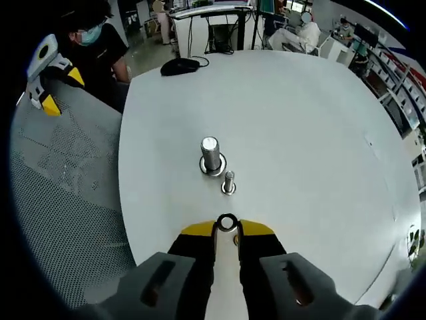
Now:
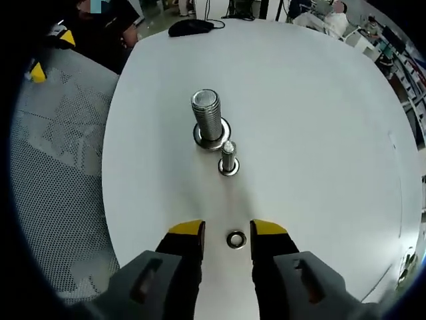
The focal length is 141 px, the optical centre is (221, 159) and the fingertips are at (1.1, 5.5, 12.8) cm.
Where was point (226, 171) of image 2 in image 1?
[227, 191]
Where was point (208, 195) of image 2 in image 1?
[215, 210]
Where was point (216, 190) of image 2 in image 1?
[221, 206]
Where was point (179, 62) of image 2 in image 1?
[175, 102]
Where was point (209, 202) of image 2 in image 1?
[216, 215]
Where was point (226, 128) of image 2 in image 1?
[223, 160]
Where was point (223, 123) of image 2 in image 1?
[220, 157]
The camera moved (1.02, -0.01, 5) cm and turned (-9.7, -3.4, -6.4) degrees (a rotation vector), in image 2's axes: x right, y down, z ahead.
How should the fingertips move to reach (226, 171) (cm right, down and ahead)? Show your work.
In image 1: (227, 191)
Lens distortion: small
With the camera's turn undone = (227, 191) rotated by (9.7, 3.4, 6.4) degrees = (233, 168)
Disparity in x = 233 − 226 = 7 px, too small to triangulate
Depth ≈ 13.5 cm
Right of the camera = (x − centre x) × depth ÷ focal length = (226 − 221) × 13.5 ÷ 141 = 0.5 cm
Down from the camera = (y − centre y) × depth ÷ focal length = (171 − 159) × 13.5 ÷ 141 = 1.1 cm
From the fingertips = (right, down, depth) − fingertips = (0.5, 1.1, 13.5) − (1.1, 5.5, 12.8) = (-0.6, -4.4, 0.7) cm
Would closing now pinch that exact spot? no
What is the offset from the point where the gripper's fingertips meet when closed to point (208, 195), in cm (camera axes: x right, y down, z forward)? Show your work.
In image 1: (215, 210)
Lens distortion: small
With the camera's turn undone = (215, 210) rotated by (9.7, 3.4, 6.4) degrees = (219, 184)
Disparity in x = 219 − 208 = 11 px
Pixels from centre = 219 − 221 = -2 px
Depth = (focal length × move right − pixels from centre × move ahead) ÷ disparity = (141 × 1.02 − (-2) × 5) ÷ 11 = (143.82 − (-10)) ÷ 11 = 153.82 ÷ 11 = 14.0 cm
Right of the camera = (x − centre x) × depth ÷ focal length = (208 − 221) × 14.0 ÷ 141 = -1.3 cm
Down from the camera = (y − centre y) × depth ÷ focal length = (195 − 159) × 14.0 ÷ 141 = 3.6 cm
From the fingertips = (right, down, depth) − fingertips = (-1.3, 3.6, 14.0) − (1.1, 5.5, 12.8) = (-2.4, -1.9, 1.2) cm
Would closing now pinch that exact spot? no
